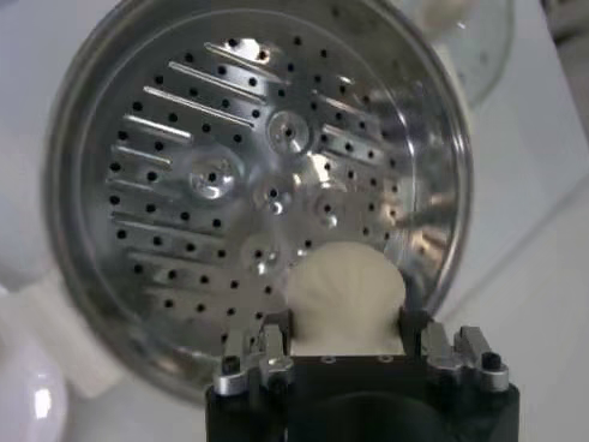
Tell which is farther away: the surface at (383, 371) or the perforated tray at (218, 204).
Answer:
perforated tray at (218, 204)
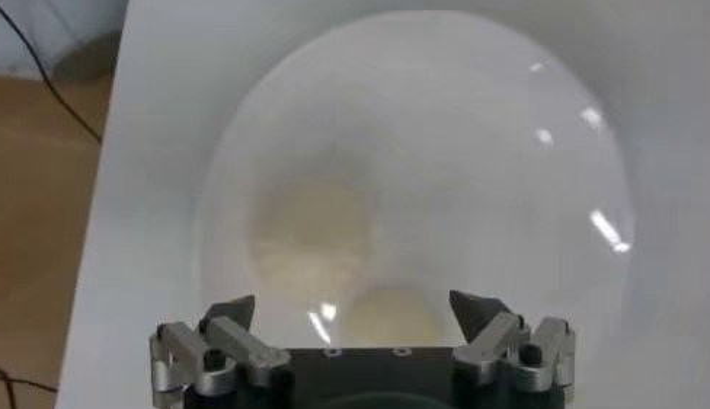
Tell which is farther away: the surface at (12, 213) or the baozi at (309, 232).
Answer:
surface at (12, 213)
